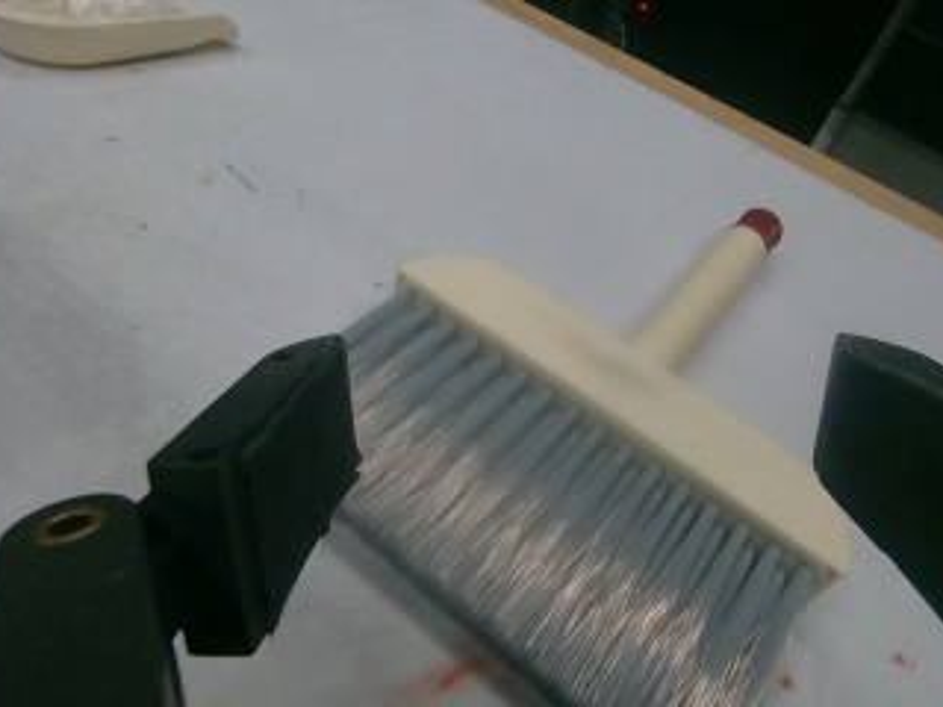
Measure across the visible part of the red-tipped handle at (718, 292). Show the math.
Physical size ≈ 2.1 cm
Edge pixels: (693, 270), (733, 305)
Apparent size = sqrt((733 - 693)^2 + (305 - 270)^2) = 53 px
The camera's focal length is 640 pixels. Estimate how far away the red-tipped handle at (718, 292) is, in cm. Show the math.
Depth = focal length * physical size / apparent size = 640 * 2.1 / 53 = 25.4 cm
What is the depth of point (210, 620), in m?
0.069
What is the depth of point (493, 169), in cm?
31.2
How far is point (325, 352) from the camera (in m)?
0.092
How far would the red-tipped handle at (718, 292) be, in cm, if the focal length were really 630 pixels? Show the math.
Depth = focal length * physical size / apparent size = 630 * 2.1 / 53 = 25.0 cm
